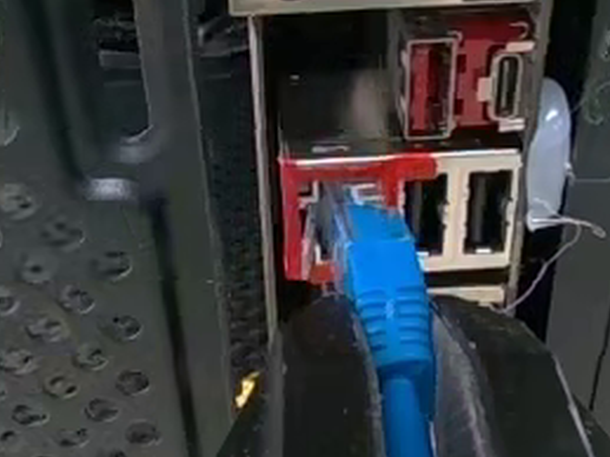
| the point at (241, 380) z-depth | 5.4 in. |
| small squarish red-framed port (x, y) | (312, 210) |
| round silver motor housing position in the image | Can't see any round silver motor housing. |
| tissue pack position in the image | Not visible. |
